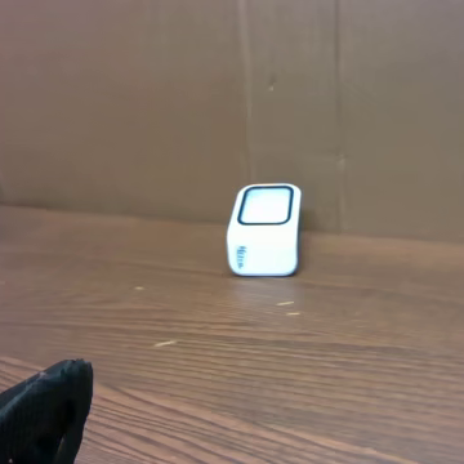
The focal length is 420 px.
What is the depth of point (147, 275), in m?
0.57
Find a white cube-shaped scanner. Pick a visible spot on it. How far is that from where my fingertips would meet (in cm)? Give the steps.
Where the fingertips would meet: at (289, 384), depth ≈ 9.5 cm
White cube-shaped scanner: at (263, 227), depth ≈ 53.6 cm
Forward = object depth - fingertip depth = 53.6 - 9.5 = 44.1 cm
Right of the fingertips ≈ -3.4 cm
Down from the fingertips ≈ -3.9 cm
Distance = sqrt(forward^2 + right^2 + down^2) = sqrt(44.1^2 + (-3.4)^2 + (-3.9)^2) = 44.4 cm
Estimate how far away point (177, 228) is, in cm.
72.6
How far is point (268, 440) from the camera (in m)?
0.31
